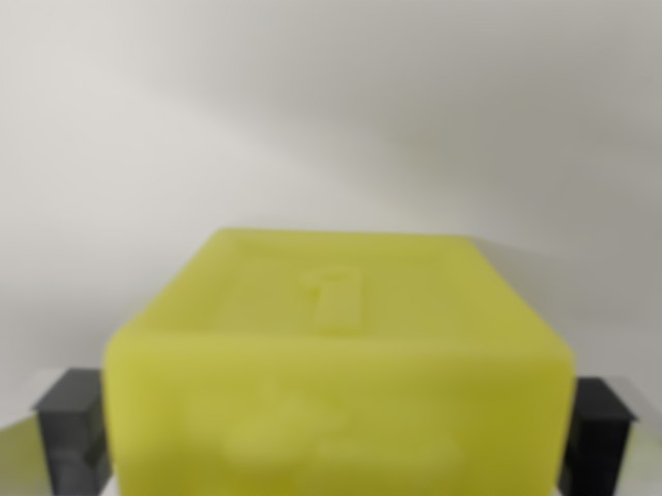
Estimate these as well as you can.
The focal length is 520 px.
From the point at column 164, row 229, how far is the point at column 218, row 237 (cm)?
1.4 cm

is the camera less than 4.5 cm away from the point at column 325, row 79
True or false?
False

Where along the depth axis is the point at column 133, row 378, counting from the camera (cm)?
I'd estimate 6.5 cm.

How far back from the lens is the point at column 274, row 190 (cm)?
Roughly 10.7 cm from the viewpoint.

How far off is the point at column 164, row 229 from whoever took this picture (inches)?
4.3 in, roughly.

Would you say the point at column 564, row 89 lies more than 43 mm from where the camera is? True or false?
True

